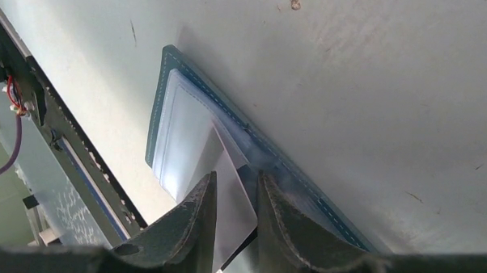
Does the soft card holder near (x=178, y=119) lie to the right of the claw here?

No

Picture-wise, does getting the credit card near (x=227, y=161) to the soft card holder near (x=178, y=119) require moving it down or up?

Up

Would the gripper fingertips overshoot the soft card holder near (x=178, y=119) given a forward move of 20 mm?

No

